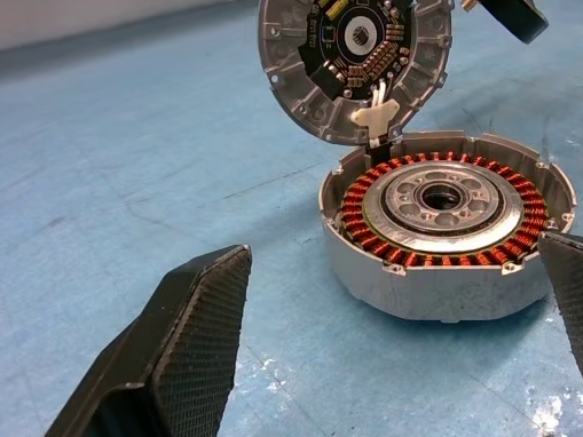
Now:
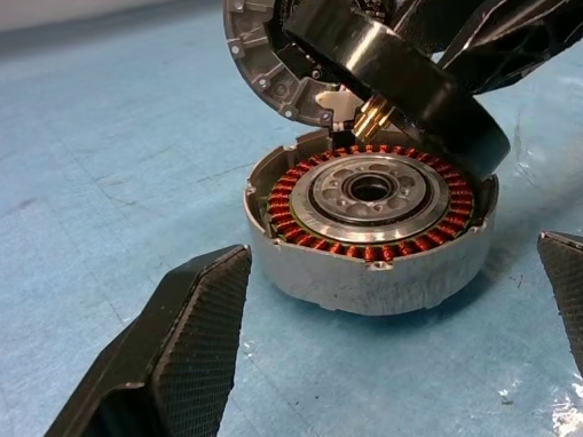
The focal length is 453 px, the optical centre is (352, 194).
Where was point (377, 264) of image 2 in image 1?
moved
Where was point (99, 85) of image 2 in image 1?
[121, 98]
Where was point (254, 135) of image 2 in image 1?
[277, 149]
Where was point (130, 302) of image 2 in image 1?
hidden
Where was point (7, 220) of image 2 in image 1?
[37, 239]
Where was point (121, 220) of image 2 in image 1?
[149, 239]
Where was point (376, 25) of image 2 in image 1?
moved
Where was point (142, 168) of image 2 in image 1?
[167, 185]
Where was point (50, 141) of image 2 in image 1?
[76, 157]
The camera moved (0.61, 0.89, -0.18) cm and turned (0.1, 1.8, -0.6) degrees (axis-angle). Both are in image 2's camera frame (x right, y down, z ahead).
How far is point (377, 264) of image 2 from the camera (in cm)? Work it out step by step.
Same point in image 1: it moved, so can't triangulate
Estimated depth ≈ 13.9 cm
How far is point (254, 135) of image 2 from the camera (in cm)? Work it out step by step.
Same point in image 1: (277, 149)
Lens distortion: small
With the camera's turn undone = (277, 149) rotated by (-0.1, -1.8, 0.6) degrees = (263, 149)
Parallax in y = 149 - 135 = 14 px
Pixels from centre = 149 - 194 = -45 px
Depth = (focal length * move down - pixels from centre * move ahead) / parallax = (453 * 0.89 - (-45) * (-0.18)) / 14 = (403.17 - 8.1) / 14 = 395.07 / 14 = 28.2 cm
